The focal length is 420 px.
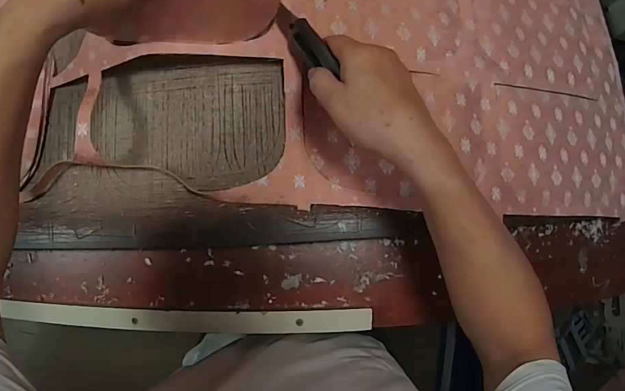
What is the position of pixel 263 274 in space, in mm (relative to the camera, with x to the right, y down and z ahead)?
(-52, 84, 438)

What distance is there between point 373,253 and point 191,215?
0.651ft

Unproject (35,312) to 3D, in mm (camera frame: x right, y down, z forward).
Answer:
(-341, 148, 422)

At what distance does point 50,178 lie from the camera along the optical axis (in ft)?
1.317

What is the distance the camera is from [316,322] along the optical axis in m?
0.419

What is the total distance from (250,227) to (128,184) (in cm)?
13.9

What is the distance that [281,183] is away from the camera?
0.414 metres

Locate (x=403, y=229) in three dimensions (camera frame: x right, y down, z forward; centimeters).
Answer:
(10.0, 3.7, 44.9)

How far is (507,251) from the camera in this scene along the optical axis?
297mm

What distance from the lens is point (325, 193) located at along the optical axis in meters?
0.416

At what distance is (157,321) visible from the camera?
0.412 meters

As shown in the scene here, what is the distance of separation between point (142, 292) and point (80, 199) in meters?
0.127

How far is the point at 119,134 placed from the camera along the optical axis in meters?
0.414

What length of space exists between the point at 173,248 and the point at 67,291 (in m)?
0.150

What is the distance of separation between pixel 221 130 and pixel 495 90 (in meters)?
0.315

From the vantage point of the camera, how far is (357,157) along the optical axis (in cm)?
42.0

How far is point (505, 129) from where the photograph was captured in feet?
1.434
